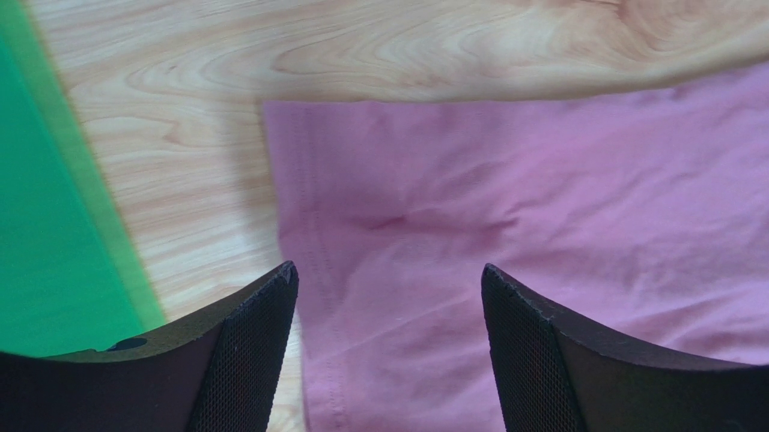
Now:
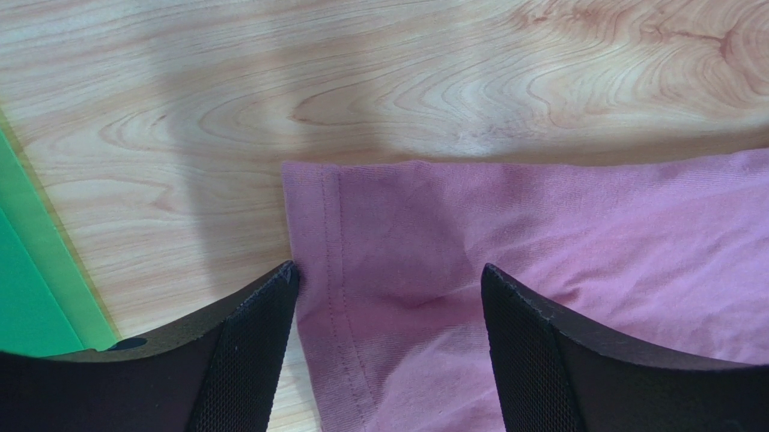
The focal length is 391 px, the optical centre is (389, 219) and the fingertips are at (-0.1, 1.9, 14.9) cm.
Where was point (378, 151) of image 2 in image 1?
[340, 95]
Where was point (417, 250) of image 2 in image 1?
[375, 178]
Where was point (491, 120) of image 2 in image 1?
[431, 71]
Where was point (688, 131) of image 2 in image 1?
[599, 80]
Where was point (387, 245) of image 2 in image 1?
[350, 173]
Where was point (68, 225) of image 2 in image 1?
[99, 154]
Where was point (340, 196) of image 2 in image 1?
[311, 132]
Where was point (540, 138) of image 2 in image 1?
[473, 85]
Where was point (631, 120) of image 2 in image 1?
[549, 71]
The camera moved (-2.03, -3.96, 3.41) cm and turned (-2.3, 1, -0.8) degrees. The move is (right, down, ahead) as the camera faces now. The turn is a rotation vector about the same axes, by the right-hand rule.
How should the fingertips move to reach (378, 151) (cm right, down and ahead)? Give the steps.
Same point in image 1: (340, 95)
Lens distortion: small
Without the rotation = (340, 95) rotated by (2.3, -1, 0.8) degrees = (334, 76)
Parallax in y = 76 − 151 = -75 px
Pixels from centre = 76 − 219 = -143 px
Depth = (focal length × move down − pixels from centre × move ahead) ÷ parallax = (391 × (-3.96) − (-143) × 3.41) ÷ (-75) = (-1548.36 − (-487.63)) ÷ (-75) = -1060.73 ÷ (-75) = 14.1 cm
Right of the camera = (x − centre x) × depth ÷ focal length = (378 − 389) × 14.1 ÷ 391 = -0.4 cm
Down from the camera = (y − centre y) × depth ÷ focal length = (151 − 219) × 14.1 ÷ 391 = -2.5 cm
Offset = (right, down, depth) − fingertips = (-0.4, -2.5, 14.1) − (-0.1, 1.9, 14.9) = (-0.3, -4.4, -0.8) cm
If I closed now, would that point be between the fingertips? no
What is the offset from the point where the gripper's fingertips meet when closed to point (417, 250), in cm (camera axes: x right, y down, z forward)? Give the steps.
Same point in image 1: (375, 178)
Lens distortion: small
Without the rotation = (375, 178) rotated by (2.3, -1, 0.8) degrees = (369, 162)
Parallax in y = 162 − 250 = -88 px
Pixels from centre = 162 − 219 = -57 px
Depth = (focal length × move down − pixels from centre × move ahead) ÷ parallax = (391 × (-3.96) − (-57) × 3.41) ÷ (-88) = (-1548.36 − (-194.37)) ÷ (-88) = -1353.99 ÷ (-88) = 15.4 cm
Right of the camera = (x − centre x) × depth ÷ focal length = (417 − 389) × 15.4 ÷ 391 = 1.1 cm
Down from the camera = (y − centre y) × depth ÷ focal length = (250 − 219) × 15.4 ÷ 391 = 1.2 cm
Offset = (right, down, depth) − fingertips = (1.1, 1.2, 15.4) − (-0.1, 1.9, 14.9) = (1.2, -0.7, 0.5) cm
If I closed now, would that point be between the fingertips? maybe
